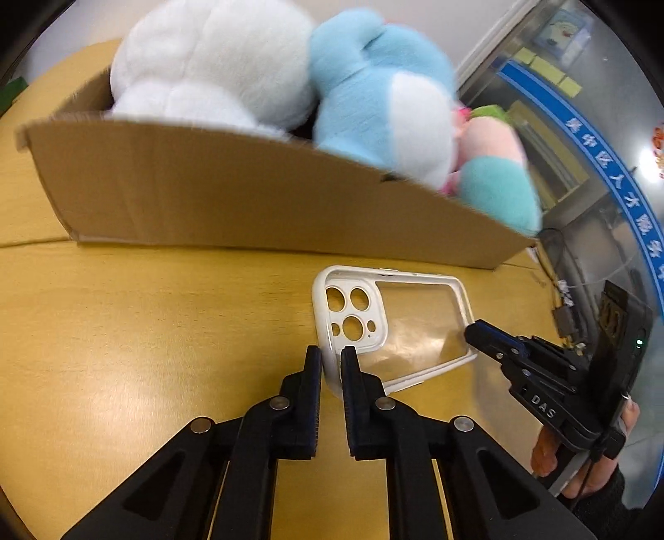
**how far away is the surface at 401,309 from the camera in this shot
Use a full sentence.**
Seen from the camera, the surface at 401,309 lies at a depth of 0.179 m.

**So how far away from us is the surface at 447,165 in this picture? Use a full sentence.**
The surface at 447,165 is at a depth of 0.155 m.

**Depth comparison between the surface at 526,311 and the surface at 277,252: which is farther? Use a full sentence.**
Comparing the surface at 277,252 and the surface at 526,311, the more distant object is the surface at 526,311.

